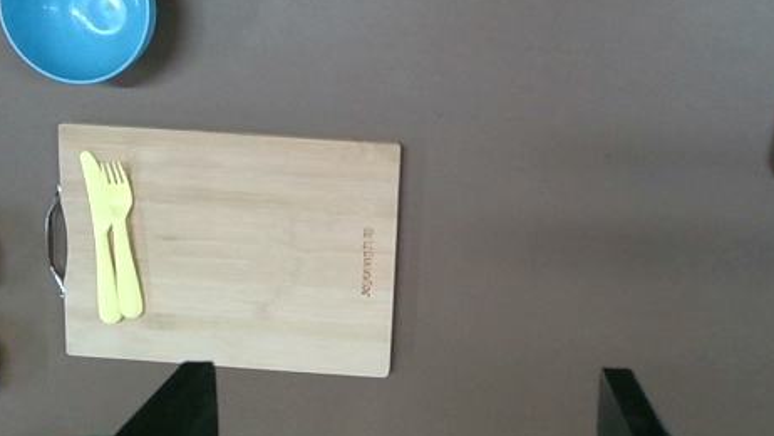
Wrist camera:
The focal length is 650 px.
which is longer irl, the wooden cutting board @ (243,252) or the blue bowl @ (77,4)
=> wooden cutting board
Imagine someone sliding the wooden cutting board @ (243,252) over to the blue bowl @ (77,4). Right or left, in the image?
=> left
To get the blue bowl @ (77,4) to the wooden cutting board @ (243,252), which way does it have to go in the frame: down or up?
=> down
